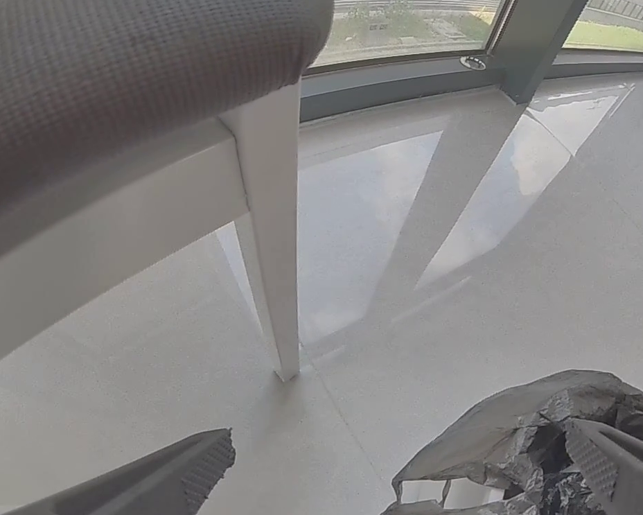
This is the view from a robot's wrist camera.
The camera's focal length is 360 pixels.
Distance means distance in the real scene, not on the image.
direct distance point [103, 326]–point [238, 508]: 299 mm
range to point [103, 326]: 472 mm
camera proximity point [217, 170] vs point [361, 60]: point [217, 170]
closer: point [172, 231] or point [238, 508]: point [172, 231]
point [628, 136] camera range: 846 mm
